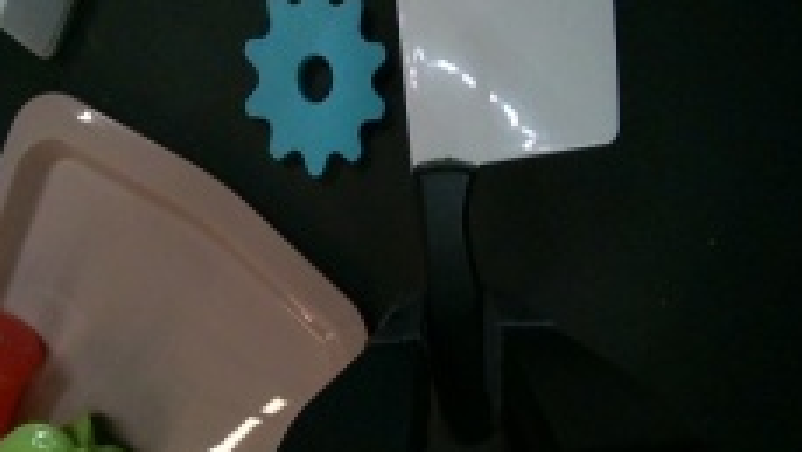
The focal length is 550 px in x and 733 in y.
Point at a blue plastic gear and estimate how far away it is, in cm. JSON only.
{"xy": [313, 29], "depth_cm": 21.2}
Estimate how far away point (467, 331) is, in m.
0.127
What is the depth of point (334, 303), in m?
0.221
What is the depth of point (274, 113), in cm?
21.5
